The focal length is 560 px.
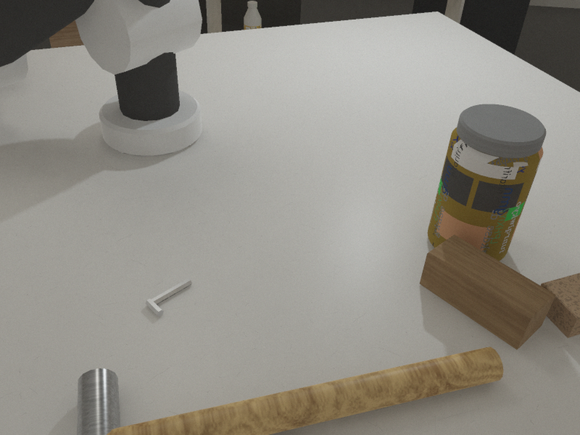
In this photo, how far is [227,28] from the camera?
2.089 m

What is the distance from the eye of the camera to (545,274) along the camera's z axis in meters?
0.520

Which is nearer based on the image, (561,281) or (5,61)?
(561,281)

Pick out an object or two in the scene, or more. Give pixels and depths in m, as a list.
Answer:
- jar [487, 177]: 0.461 m
- block [486, 291]: 0.446 m

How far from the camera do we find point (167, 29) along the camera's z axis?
0.588 meters

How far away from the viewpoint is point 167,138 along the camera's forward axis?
64.1cm

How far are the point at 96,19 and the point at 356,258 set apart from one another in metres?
0.358

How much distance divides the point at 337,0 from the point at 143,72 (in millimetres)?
2830

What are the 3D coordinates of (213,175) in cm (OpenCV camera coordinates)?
(-8.5, -4.6, 62.6)

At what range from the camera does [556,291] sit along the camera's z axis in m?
0.467

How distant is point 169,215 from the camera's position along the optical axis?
566 millimetres

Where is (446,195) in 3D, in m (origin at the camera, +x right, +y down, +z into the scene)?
(0.139, -0.020, 0.498)

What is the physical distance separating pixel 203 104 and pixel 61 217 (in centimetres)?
27.7

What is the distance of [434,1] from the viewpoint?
2573 millimetres

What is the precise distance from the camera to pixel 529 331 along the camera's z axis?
0.445 m

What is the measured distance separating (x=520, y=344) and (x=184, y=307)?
0.271 metres

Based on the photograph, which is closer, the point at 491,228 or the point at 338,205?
the point at 491,228
